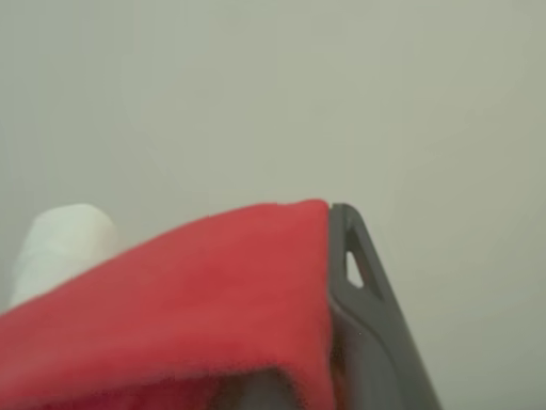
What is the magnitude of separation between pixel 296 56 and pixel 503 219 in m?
0.300

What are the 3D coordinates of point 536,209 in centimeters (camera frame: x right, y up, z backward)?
(30.6, -0.6, -56.7)

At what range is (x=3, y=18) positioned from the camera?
1.373 ft

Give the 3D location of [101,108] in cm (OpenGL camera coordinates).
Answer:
(-14.1, 8.0, -45.5)

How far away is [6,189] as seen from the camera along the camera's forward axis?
460 millimetres

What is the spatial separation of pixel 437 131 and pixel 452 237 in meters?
0.125

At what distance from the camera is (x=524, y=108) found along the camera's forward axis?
521 mm

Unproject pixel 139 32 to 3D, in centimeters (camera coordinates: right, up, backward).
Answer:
(-10.8, 14.0, -44.0)

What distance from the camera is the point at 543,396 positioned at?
674mm

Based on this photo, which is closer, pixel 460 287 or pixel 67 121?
pixel 67 121

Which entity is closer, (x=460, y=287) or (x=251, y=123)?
(x=251, y=123)

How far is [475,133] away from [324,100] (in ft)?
0.553

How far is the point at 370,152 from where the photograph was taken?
0.509 m

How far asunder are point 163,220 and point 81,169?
0.080 meters

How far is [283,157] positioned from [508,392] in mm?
456

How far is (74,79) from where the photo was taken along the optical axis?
0.443 m

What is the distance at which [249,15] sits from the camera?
0.449 m

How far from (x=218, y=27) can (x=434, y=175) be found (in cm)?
25.9

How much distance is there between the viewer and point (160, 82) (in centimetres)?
45.7

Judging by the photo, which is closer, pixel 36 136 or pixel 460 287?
pixel 36 136

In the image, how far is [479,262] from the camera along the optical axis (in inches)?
22.73
